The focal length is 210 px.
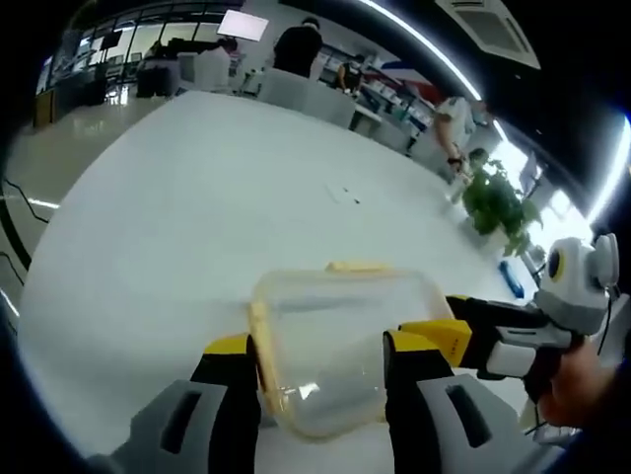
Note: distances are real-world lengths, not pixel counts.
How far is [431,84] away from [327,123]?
5.466 metres

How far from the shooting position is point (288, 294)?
0.179 meters

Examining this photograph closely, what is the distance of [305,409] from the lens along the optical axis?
120 mm

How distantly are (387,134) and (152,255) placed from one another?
8.518ft

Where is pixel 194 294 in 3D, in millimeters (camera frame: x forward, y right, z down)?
(157, -114, 52)

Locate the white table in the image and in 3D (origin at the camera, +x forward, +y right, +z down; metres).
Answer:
(197, 227), at (0.205, -0.139, -0.010)

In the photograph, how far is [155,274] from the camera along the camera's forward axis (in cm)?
14.8

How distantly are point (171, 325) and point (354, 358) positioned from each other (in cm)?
16.2

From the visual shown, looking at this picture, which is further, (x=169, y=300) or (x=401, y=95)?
(x=401, y=95)

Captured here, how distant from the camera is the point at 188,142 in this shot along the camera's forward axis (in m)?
0.308

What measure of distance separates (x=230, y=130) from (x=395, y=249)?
1.417 feet

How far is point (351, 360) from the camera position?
6.36 inches

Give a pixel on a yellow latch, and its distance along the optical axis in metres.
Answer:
[358,267], 0.189 metres

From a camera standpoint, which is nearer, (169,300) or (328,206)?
(169,300)

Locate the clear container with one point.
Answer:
[330, 346]

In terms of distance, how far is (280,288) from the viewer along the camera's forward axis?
0.180 metres

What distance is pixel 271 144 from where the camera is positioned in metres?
0.425

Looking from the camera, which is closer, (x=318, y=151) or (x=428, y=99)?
(x=318, y=151)

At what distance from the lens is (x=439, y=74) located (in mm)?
3292

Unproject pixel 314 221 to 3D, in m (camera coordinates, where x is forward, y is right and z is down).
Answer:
(0.298, -0.011, -0.021)
